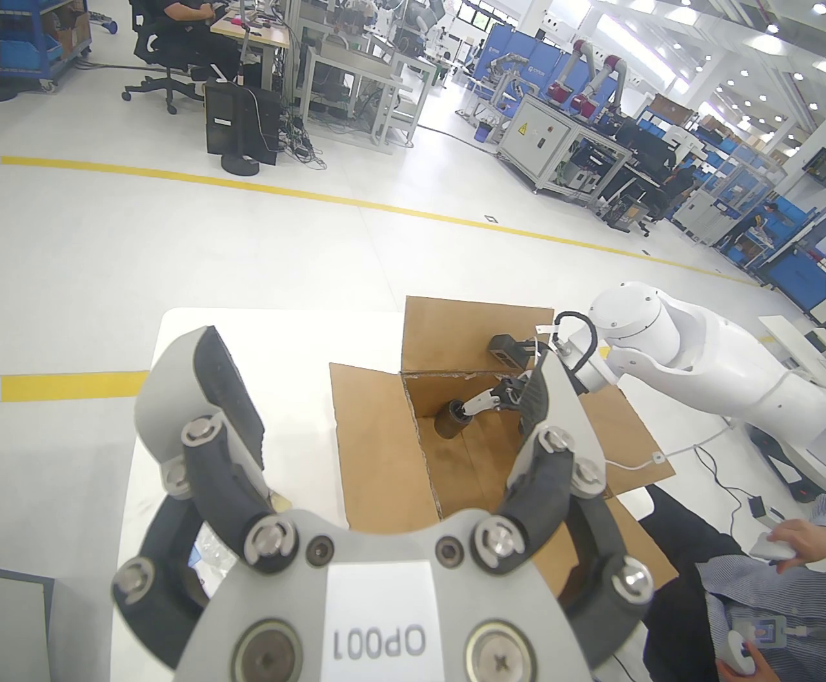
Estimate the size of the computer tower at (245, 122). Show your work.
Physical span ≈ 47.1 cm
Edges: (206, 115), (278, 129)
Span in pixels = √((278 - 206)² + (129 - 115)²) = 73 px
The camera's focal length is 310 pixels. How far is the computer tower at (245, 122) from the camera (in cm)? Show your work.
Distance = focal length × physical span / span in pixels = 310 × 47.1 / 73 = 200.0 cm
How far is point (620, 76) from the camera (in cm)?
345.3
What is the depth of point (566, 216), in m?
3.950
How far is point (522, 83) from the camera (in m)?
5.067
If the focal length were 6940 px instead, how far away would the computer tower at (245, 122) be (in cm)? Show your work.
Distance = focal length × physical span / span in pixels = 6940 × 47.1 / 73 = 4477.7 cm
